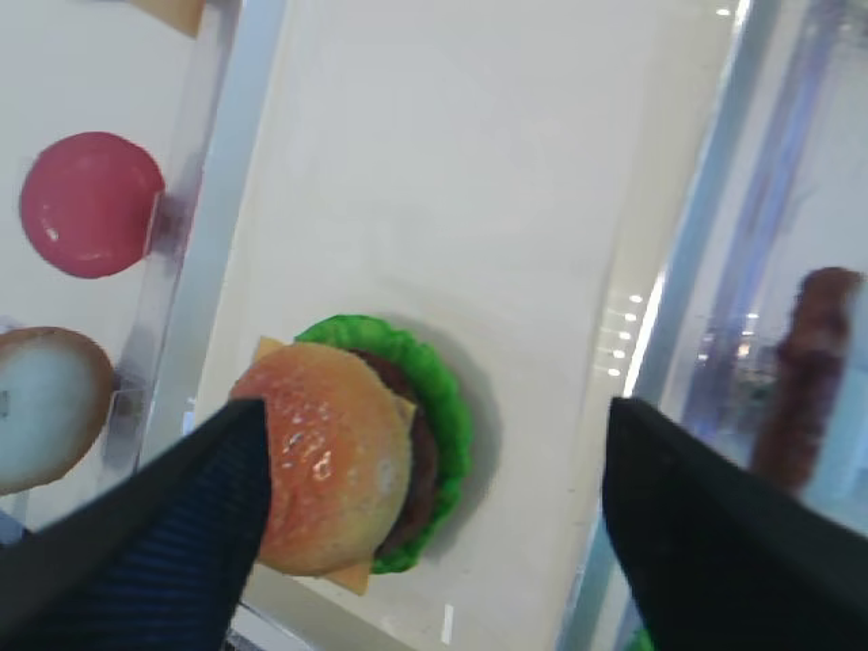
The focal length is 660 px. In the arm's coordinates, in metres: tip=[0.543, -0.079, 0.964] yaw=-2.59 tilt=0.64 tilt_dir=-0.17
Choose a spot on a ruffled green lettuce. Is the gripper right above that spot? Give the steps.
Ruffled green lettuce: pixel (347, 331)
Spot straight below the gripper: (635, 376)
Offset right in the image ≈ -0.131 m
Offset up in the image ≈ 0.017 m
Image right, in the arm's axes = (cos(yaw), sin(yaw)) = (cos(-2.59), sin(-2.59)) = (-0.852, -0.524)
Image up, in the arm's axes = (-sin(yaw), cos(yaw)) = (0.524, -0.852)
Move = offset right × image right + offset up × image up = -0.131 × (-0.852, -0.524) + 0.017 × (0.524, -0.852) = (0.121, 0.054) m
Goal = tip + move = (0.543, -0.079) + (0.121, 0.054) = (0.664, -0.025) m
Length of the move = √(0.121² + 0.054²) = 0.133 m
Lined up (within 0.02 m)? 0.133 ≥ 0.02, so no
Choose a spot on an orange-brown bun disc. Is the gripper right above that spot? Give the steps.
Orange-brown bun disc: pixel (339, 440)
Spot straight below the gripper: (635, 376)
Offset right in the image ≈ -0.092 m
Offset up in the image ≈ -0.022 m
Image right, in the arm's axes = (cos(yaw), sin(yaw)) = (cos(-2.59), sin(-2.59)) = (-0.852, -0.524)
Image up, in the arm's axes = (-sin(yaw), cos(yaw)) = (0.524, -0.852)
Move = offset right × image right + offset up × image up = -0.092 × (-0.852, -0.524) + (-0.022) × (0.524, -0.852) = (0.067, 0.067) m
Goal = tip + move = (0.543, -0.079) + (0.067, 0.067) = (0.610, -0.012) m
Length of the move = √(0.067² + 0.067²) = 0.095 m
Lined up (within 0.02 m)? 0.095 ≥ 0.02, so no
